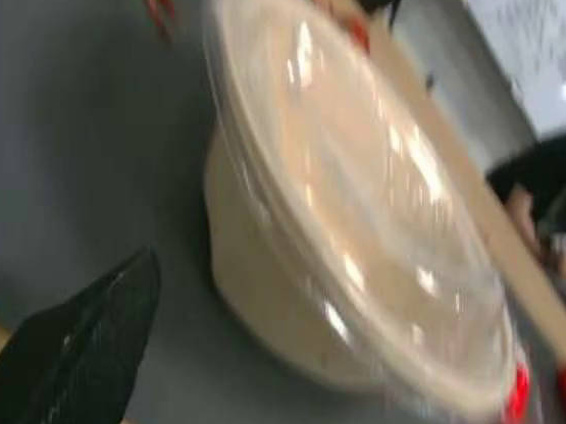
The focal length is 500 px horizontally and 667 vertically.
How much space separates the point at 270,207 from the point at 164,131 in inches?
4.03

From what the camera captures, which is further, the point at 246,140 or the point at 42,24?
the point at 42,24

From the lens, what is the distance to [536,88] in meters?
2.724

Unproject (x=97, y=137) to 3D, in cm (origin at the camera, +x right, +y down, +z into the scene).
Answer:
(-7.0, -2.1, 19.3)

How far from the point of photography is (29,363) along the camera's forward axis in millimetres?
84

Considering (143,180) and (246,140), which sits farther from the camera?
(143,180)

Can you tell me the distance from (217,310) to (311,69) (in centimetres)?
8.3

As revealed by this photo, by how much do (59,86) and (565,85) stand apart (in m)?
3.076

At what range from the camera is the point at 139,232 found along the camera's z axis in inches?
7.43

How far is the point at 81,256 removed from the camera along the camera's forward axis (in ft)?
0.547

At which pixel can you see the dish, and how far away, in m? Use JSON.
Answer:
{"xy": [280, 309], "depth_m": 0.179}

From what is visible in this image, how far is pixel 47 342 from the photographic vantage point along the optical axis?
8.8cm

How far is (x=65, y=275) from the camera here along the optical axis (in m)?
0.160

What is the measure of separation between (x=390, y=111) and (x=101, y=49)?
0.480 ft

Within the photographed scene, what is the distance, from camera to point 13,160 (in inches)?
6.39

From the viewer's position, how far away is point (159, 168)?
211 millimetres

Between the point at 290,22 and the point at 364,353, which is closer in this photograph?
the point at 364,353

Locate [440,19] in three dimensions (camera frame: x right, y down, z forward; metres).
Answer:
(0.909, -0.832, 2.792)
